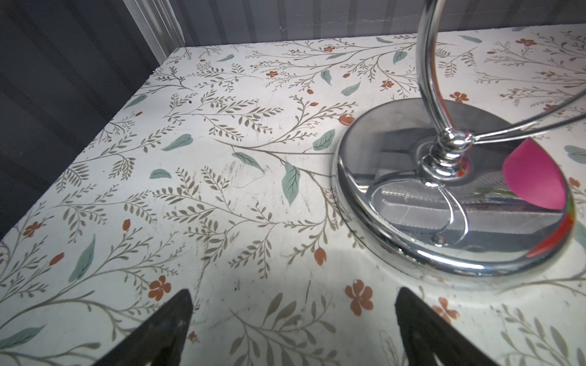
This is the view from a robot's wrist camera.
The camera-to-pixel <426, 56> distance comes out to 4.3 inches.
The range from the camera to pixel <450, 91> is 8.5 inches.
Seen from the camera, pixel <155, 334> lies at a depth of 2.8 inches.
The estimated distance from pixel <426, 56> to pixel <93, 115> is 14.7 inches.
